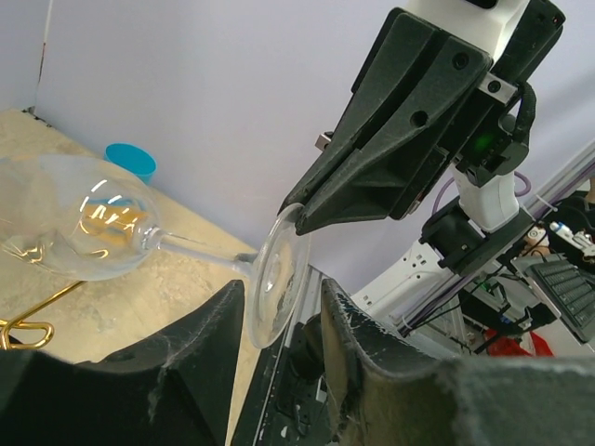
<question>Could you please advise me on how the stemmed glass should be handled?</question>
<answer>Gently, without squeezing too hard.</answer>
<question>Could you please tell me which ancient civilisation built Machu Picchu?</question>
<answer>Machu Picchu was built by the Inca.</answer>
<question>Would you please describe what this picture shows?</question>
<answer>A robot arm with a black gripper holds a clear stemmed glass by its base above a light wooden surface, with another pair of dark gripper fingers in the foreground.</answer>
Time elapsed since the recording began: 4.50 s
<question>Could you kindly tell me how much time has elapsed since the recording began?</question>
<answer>4.50 s</answer>
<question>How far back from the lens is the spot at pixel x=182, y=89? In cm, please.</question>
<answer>I'd estimate 75.1 centimeters.</answer>
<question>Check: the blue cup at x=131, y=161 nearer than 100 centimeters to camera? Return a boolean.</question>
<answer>true</answer>
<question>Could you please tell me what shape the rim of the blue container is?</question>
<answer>The rim of the blue container is round.</answer>
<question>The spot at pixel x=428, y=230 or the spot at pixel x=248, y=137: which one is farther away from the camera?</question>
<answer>The spot at pixel x=248, y=137, by depth.</answer>
